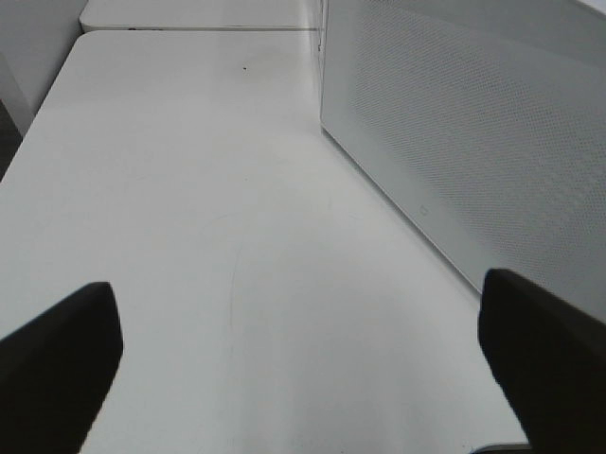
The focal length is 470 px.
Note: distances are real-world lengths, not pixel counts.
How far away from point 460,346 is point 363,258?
0.111 m

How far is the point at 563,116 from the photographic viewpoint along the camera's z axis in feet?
0.894

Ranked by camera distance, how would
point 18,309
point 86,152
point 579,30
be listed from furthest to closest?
1. point 86,152
2. point 18,309
3. point 579,30

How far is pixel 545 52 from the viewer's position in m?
0.267

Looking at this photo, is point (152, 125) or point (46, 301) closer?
point (46, 301)

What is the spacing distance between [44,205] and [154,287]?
160 mm

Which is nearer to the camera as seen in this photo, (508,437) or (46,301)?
(508,437)

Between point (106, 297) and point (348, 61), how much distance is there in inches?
15.01

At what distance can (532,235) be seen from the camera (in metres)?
0.325

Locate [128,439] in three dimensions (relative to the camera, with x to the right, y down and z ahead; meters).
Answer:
(-0.121, 0.164, 0.332)

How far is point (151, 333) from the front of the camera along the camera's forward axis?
1.262ft

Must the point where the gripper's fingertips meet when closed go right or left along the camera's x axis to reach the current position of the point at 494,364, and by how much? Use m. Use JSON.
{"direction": "right", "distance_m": 0.048}

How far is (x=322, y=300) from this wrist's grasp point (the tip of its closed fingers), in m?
0.290

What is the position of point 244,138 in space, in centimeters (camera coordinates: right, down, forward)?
(-6.6, -7.9, 54.7)

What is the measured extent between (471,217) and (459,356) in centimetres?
11.1

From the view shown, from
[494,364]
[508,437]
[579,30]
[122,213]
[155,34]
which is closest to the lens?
[494,364]

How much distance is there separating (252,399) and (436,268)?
199mm

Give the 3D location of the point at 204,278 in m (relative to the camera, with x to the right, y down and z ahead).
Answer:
(-0.086, 0.065, 0.419)

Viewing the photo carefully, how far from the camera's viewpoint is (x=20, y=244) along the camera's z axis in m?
0.443

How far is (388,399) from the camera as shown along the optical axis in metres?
0.351

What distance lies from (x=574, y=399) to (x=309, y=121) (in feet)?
1.647

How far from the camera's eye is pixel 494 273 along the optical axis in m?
0.115

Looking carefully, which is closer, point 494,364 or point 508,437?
point 494,364

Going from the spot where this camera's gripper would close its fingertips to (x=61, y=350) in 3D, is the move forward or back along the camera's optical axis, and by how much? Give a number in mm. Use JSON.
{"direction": "back", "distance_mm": 26}

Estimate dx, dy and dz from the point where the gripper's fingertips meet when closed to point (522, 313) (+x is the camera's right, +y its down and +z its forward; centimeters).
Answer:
(4.8, -0.8, -1.9)

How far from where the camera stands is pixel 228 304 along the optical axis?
1.322 feet

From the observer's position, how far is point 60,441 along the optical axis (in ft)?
0.307
